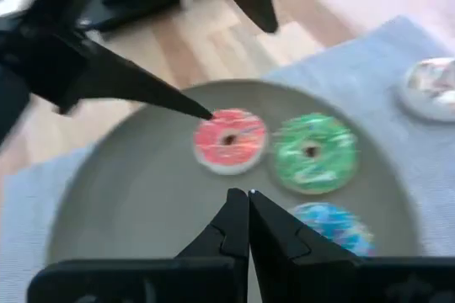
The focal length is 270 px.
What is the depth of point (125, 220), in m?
0.176
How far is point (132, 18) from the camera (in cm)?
29.5
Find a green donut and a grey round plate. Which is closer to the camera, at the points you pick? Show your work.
Green donut: at (316, 152), depth ≈ 16.0 cm
Grey round plate: at (144, 199), depth ≈ 18.2 cm
Depths: 16.0 < 18.2
Closer to the camera: green donut
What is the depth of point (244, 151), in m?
0.175
